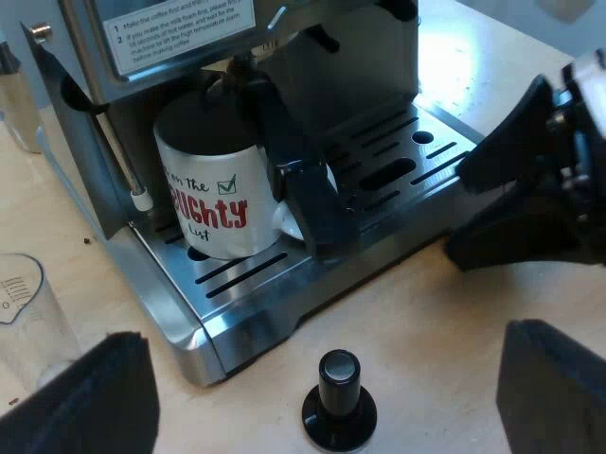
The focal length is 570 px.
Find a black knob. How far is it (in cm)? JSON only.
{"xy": [339, 401], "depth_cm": 34.2}
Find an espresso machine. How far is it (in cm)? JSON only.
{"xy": [180, 38], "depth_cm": 25.1}
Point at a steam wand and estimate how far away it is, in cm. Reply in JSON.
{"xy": [128, 165], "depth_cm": 38.6}
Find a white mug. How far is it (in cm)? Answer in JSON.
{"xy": [210, 194], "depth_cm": 35.9}
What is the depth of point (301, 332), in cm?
43.2
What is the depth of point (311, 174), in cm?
25.8
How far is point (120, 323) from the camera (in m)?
0.442
